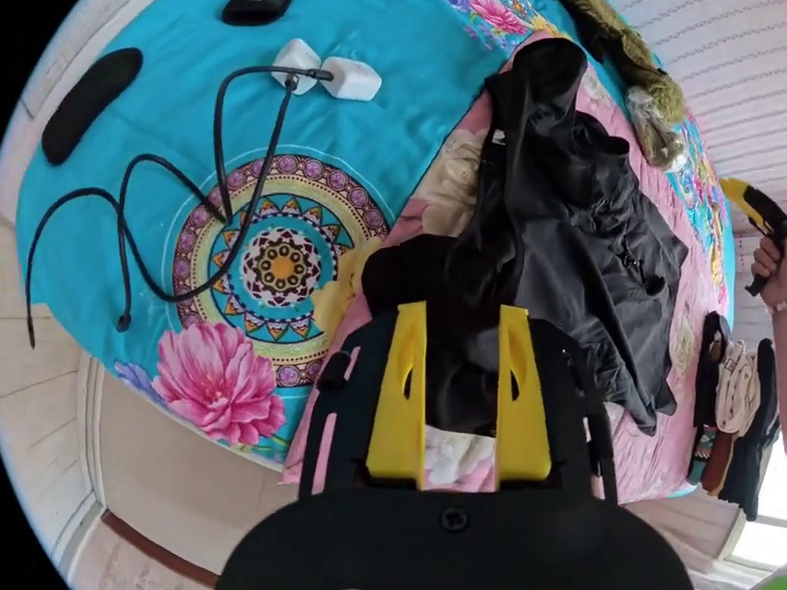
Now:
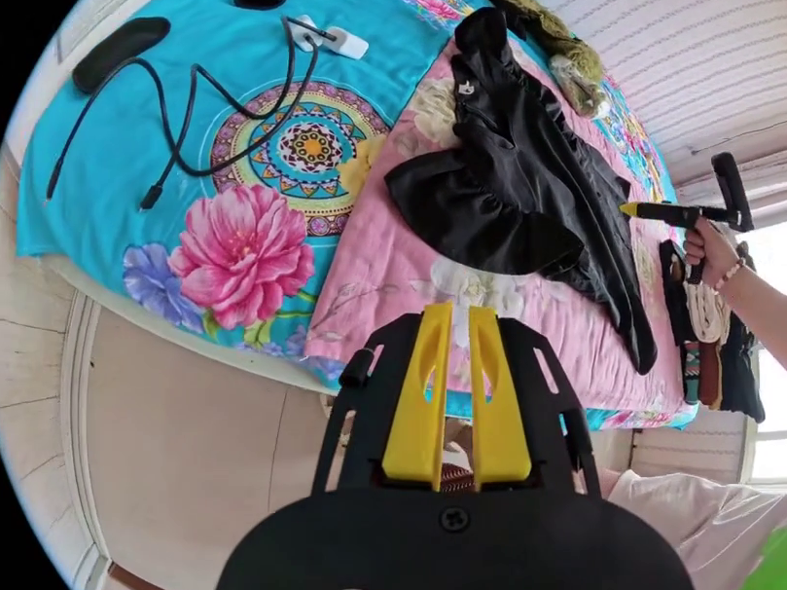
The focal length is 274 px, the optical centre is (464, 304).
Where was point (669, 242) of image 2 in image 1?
[716, 315]
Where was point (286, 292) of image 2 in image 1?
[261, 433]
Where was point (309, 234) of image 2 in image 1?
[278, 384]
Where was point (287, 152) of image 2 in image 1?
[251, 277]
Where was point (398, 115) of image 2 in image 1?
[402, 205]
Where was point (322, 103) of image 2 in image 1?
[300, 193]
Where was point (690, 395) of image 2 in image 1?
[693, 475]
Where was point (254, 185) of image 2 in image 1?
[217, 323]
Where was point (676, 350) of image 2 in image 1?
[692, 431]
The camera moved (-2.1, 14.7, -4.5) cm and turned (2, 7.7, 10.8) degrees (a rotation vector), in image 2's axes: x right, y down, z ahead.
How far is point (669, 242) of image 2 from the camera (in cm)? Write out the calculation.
Same point in image 1: (716, 315)
Lens distortion: too large to triangulate
Estimated depth ~ 82.3 cm
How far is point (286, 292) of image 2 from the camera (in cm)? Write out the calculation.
Same point in image 1: (261, 433)
Lens distortion: too large to triangulate
Estimated depth ~ 18.6 cm
